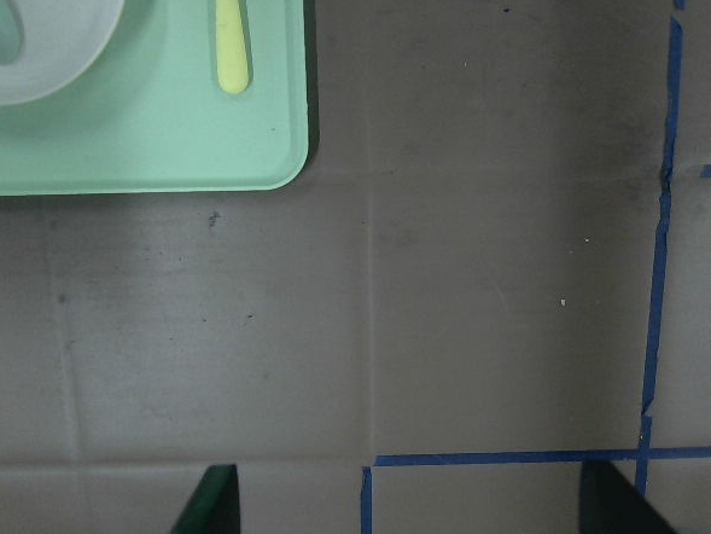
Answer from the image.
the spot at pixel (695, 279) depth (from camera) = 44.3 cm
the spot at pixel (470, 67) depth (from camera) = 41.8 cm
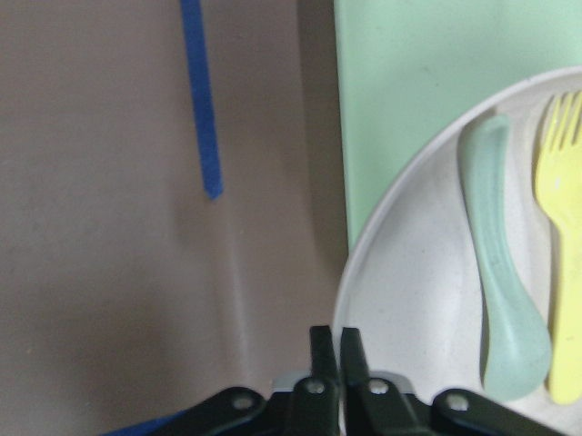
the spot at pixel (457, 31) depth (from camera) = 25.8 cm
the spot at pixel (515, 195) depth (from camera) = 18.6 cm
